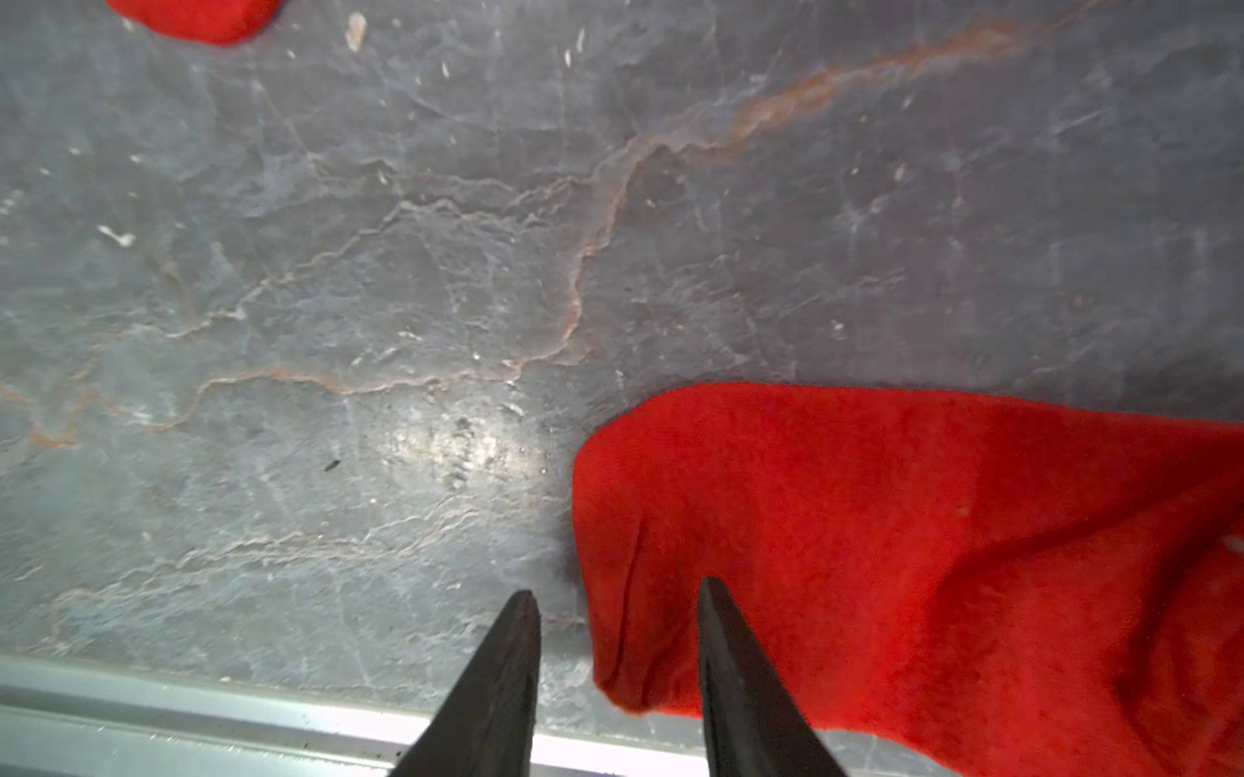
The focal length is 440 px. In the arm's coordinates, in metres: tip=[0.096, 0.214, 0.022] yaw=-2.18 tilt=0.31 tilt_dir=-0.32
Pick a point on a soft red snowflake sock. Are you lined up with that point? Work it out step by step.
Soft red snowflake sock: pixel (978, 562)
Spot straight below the gripper: (618, 593)
Offset right in the image ≈ 0.082 m
Offset up in the image ≈ 0.012 m
Image right, in the arm's axes = (cos(yaw), sin(yaw)) = (cos(-2.18), sin(-2.18)) = (-0.572, -0.820)
Image up, in the arm's axes = (-sin(yaw), cos(yaw)) = (0.820, -0.572)
Move = offset right × image right + offset up × image up = 0.082 × (-0.572, -0.820) + 0.012 × (0.820, -0.572) = (-0.037, -0.074) m
Goal = tip + move = (0.096, 0.214) + (-0.037, -0.074) = (0.059, 0.140) m
Distance to move = √((-0.037)² + (-0.074)²) = 0.083 m
Lined up (within 0.02 m)? 0.083 ≥ 0.02, so no
